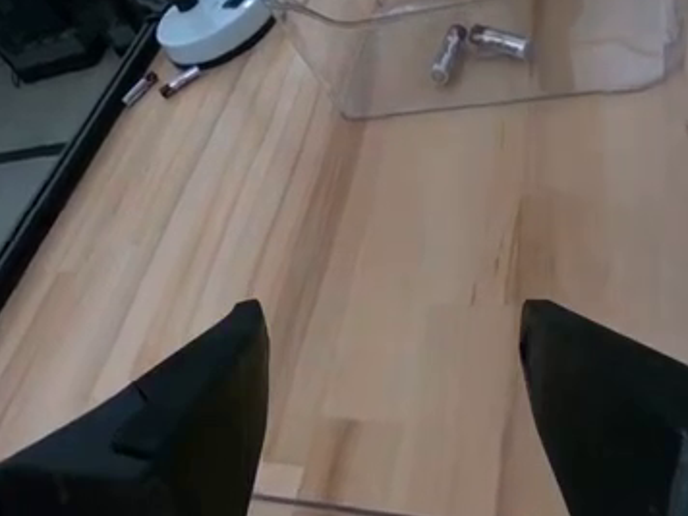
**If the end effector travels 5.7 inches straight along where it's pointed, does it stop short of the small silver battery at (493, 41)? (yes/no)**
Yes

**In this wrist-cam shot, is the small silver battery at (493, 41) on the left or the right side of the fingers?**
Right

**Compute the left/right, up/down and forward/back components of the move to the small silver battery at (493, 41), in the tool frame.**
Right: 3.4 inches; up: 1.2 inches; forward: 11.2 inches

